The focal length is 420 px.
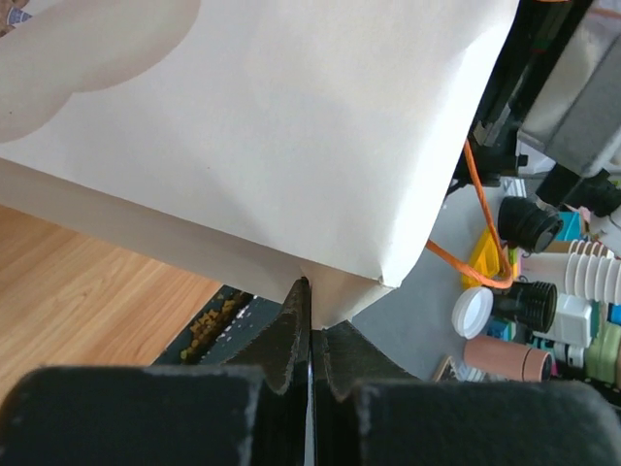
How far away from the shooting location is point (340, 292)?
11.5 centimetres

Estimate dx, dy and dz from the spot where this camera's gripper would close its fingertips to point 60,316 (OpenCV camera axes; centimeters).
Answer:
(-17.1, 3.8, 13.6)

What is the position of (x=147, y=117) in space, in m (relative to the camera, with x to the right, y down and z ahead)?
(-0.046, -0.032, 0.118)

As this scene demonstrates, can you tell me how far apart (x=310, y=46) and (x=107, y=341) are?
27.8cm

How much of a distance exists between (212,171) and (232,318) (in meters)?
0.300

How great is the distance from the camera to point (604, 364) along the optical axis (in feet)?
9.971

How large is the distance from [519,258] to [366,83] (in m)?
0.834

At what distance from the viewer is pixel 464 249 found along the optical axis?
72.3 centimetres

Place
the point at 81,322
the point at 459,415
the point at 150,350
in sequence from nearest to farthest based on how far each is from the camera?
the point at 459,415
the point at 81,322
the point at 150,350

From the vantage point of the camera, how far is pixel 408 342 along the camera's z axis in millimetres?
621

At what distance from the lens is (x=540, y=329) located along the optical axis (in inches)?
28.20

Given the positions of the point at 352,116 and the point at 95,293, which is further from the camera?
the point at 95,293

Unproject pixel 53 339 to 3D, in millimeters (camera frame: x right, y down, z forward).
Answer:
(-175, 72, 284)

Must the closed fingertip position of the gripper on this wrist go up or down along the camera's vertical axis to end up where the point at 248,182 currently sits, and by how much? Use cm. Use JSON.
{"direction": "up", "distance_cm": 3.2}

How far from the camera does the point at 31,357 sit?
0.275 meters

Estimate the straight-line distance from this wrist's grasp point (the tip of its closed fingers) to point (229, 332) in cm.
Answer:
26.1

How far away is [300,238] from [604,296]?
0.872 metres

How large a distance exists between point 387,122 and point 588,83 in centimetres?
9.6

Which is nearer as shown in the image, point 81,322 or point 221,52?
point 221,52

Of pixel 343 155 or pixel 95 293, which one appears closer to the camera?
pixel 343 155

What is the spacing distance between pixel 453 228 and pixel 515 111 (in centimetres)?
53.2

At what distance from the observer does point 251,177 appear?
113 millimetres

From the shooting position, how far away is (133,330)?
323mm

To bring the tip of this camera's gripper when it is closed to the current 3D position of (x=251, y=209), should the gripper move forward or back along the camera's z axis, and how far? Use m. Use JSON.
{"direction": "back", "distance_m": 0.038}

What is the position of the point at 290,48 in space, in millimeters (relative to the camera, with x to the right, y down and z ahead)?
(-6, -51, 116)

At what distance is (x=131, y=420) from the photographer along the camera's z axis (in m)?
0.031

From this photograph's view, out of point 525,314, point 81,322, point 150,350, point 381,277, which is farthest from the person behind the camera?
point 525,314
